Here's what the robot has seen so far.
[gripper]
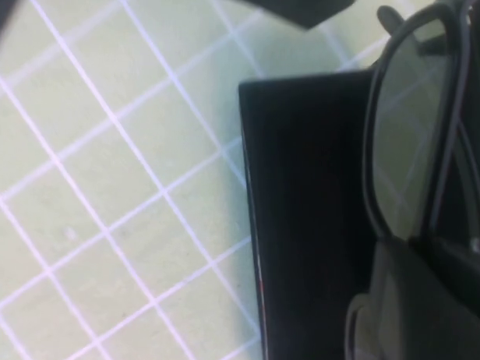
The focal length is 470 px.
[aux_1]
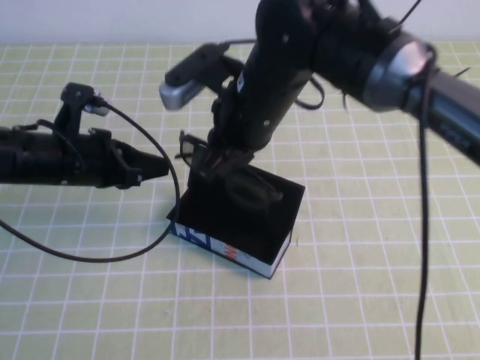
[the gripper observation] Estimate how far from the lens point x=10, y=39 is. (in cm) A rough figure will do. 26 centimetres
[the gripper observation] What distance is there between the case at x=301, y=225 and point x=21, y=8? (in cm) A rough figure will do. 19 centimetres
